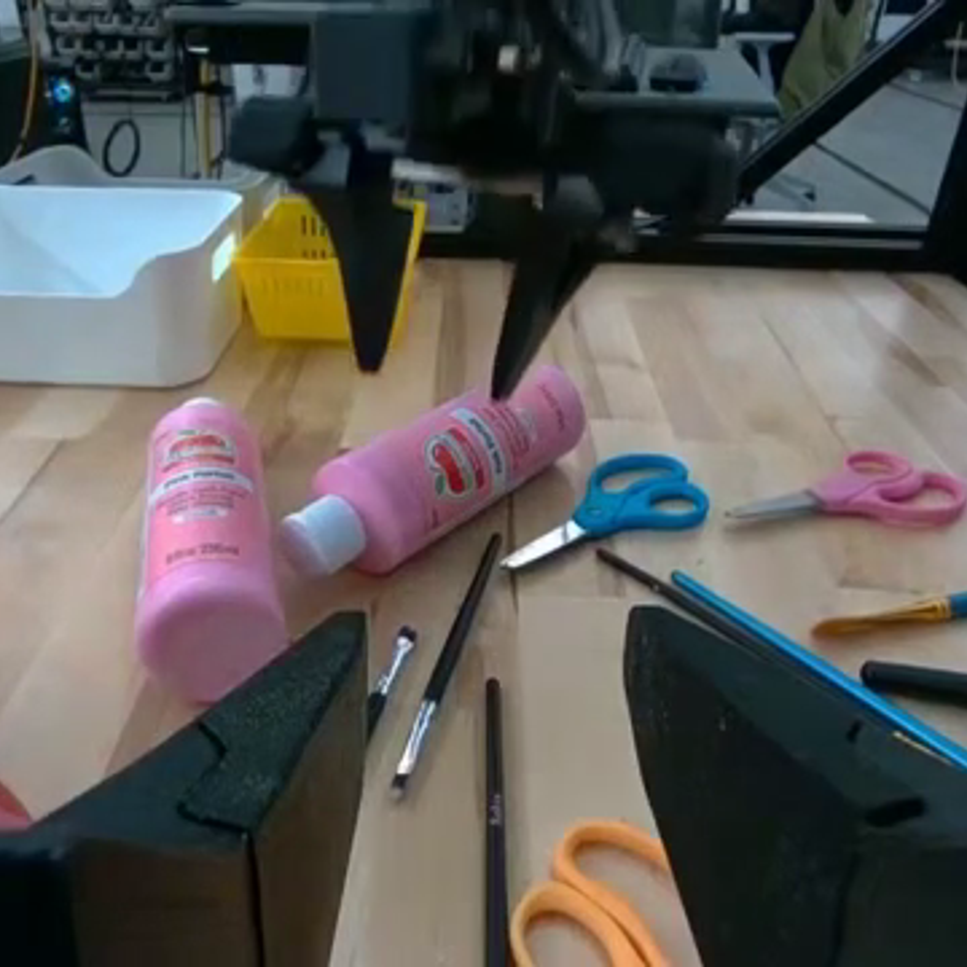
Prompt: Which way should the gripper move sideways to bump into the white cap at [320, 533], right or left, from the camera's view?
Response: left

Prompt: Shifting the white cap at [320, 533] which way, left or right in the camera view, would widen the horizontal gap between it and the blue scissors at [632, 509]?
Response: left

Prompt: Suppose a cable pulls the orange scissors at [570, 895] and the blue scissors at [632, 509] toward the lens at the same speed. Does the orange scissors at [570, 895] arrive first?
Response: yes

